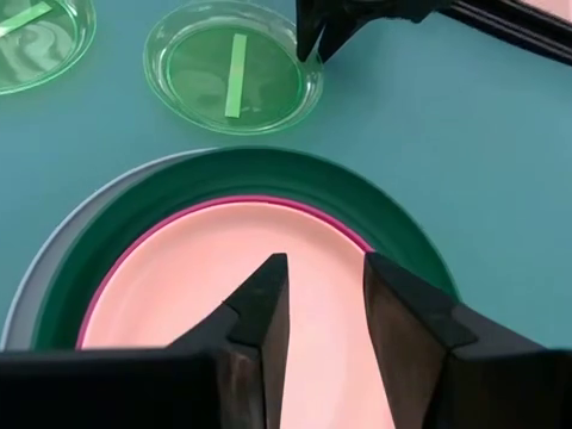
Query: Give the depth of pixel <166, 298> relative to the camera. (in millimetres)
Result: roughly 236 mm
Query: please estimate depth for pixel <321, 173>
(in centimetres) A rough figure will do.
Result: roughly 28 cm
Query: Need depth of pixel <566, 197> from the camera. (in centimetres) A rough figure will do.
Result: roughly 38 cm
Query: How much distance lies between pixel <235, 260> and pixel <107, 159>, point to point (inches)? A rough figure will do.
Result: roughly 5 in
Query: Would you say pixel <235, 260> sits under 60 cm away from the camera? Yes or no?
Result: yes
